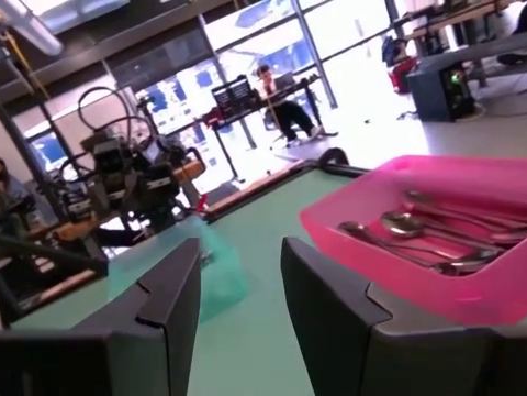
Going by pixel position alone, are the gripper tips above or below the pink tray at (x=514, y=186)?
Below
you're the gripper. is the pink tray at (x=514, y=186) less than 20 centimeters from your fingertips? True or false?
False
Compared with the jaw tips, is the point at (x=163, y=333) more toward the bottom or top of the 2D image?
Bottom
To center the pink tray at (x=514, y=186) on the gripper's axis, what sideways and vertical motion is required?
30.2 centimeters right, then 6.3 centimeters down
